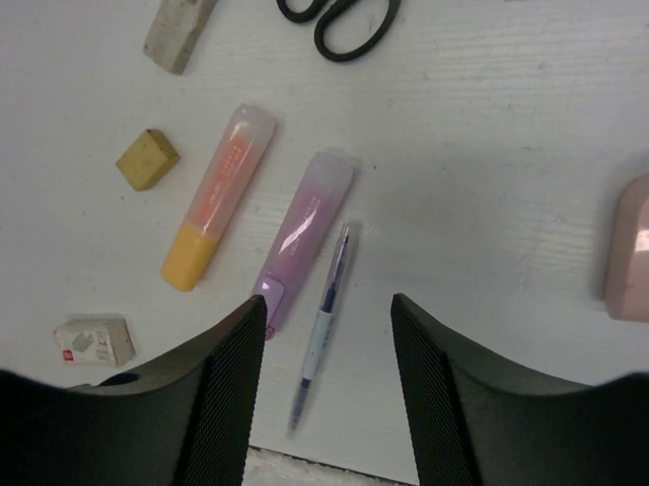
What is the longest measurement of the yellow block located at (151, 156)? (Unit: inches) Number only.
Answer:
1.3
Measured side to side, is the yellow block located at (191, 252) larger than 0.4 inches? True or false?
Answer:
True
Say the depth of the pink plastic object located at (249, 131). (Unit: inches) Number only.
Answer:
8.3
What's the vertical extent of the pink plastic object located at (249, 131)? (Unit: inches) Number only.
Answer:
0.7
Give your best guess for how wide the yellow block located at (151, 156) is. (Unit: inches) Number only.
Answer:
0.9
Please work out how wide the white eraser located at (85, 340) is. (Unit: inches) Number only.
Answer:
1.3
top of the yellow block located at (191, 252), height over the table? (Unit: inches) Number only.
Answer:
0.7
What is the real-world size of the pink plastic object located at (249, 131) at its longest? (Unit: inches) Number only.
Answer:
4.6
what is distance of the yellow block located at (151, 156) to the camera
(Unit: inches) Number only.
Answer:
8.9
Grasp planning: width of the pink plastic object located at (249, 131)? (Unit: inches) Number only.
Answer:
0.9
